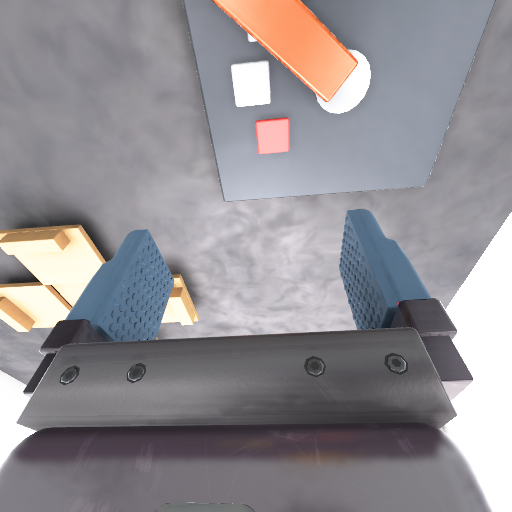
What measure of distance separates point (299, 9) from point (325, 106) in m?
0.043

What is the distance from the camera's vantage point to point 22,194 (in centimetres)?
22.4

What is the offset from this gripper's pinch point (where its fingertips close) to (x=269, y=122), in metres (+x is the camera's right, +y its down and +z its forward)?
(0.012, -0.084, 0.037)

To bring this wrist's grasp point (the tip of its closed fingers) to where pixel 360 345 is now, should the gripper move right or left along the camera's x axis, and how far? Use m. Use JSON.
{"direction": "right", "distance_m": 0.028}

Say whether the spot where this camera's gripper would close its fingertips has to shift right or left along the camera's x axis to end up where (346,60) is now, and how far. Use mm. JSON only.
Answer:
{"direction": "right", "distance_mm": 47}

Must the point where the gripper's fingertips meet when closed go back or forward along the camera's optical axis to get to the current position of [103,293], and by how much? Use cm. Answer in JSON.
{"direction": "back", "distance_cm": 3.7}

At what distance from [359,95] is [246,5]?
0.068 m

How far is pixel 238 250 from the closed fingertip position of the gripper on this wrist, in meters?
0.134

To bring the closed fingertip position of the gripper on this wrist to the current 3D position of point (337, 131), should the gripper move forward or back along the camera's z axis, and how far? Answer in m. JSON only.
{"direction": "forward", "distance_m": 0.043}

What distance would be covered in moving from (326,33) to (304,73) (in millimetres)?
17

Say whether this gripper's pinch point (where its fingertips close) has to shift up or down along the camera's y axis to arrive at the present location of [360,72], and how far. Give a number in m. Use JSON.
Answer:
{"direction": "up", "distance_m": 0.089}

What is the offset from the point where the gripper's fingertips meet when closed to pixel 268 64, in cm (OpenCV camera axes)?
(1.0, -10.6, 1.7)

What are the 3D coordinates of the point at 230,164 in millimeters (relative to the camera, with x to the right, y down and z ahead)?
(-19, -67, 191)

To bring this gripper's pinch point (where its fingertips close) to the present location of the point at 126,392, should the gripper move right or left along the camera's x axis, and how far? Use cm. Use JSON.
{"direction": "left", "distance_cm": 2.7}

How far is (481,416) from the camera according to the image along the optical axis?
61.12 inches

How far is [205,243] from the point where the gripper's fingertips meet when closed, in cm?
13.6

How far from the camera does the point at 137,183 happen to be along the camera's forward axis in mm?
216

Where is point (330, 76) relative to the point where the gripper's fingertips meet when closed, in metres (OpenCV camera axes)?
(0.041, -0.087, -0.002)

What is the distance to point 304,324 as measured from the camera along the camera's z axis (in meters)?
0.355

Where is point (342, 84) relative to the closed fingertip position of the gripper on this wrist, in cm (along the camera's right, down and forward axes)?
(4.8, -8.5, 0.1)
